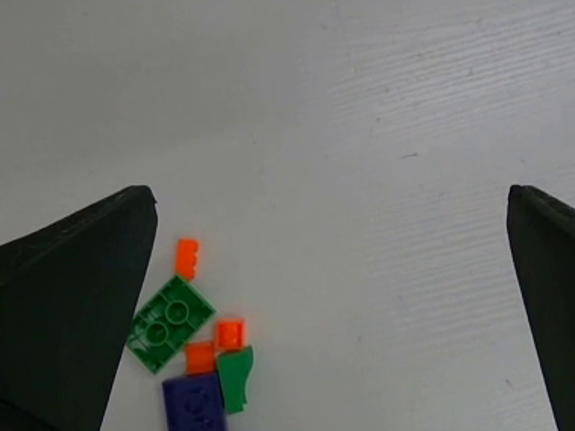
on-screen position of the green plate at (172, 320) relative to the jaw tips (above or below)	below
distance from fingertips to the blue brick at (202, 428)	25 cm
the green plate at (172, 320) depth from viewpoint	33 cm
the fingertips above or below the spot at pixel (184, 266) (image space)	above
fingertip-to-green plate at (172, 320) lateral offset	left 9 cm
